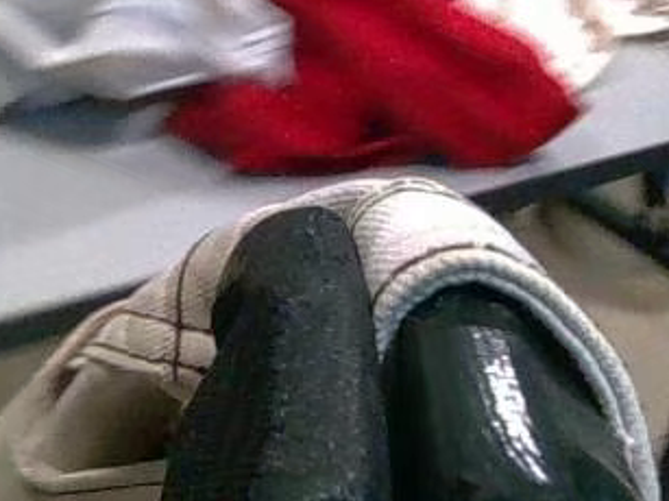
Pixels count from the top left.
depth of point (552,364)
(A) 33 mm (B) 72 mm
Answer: B
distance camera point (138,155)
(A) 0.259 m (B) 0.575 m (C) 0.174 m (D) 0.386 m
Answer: D
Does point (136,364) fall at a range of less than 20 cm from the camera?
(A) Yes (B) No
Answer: A
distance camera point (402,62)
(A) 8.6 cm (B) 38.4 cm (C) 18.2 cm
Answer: B
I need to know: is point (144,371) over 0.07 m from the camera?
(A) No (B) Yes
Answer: B
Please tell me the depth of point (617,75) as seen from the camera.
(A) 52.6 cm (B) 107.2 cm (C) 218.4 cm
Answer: A
